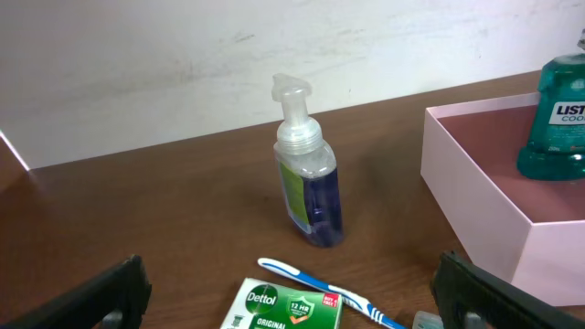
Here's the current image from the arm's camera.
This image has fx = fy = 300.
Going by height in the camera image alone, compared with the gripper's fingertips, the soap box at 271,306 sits lower.
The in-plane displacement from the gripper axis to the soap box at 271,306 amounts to 1.7 cm left and 13.2 cm down.
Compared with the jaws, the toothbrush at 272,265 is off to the left.
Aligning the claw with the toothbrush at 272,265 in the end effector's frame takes 2.0 cm left and 14.8 cm down.
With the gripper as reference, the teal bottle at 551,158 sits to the right.
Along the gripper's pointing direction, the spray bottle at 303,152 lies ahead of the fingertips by 16.5 cm.
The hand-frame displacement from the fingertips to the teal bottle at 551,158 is 28.2 cm right, 6.2 cm down and 22.1 cm forward.
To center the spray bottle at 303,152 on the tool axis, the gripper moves 0.9 cm right and 3.1 cm down.
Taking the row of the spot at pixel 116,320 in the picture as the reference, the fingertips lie above it.
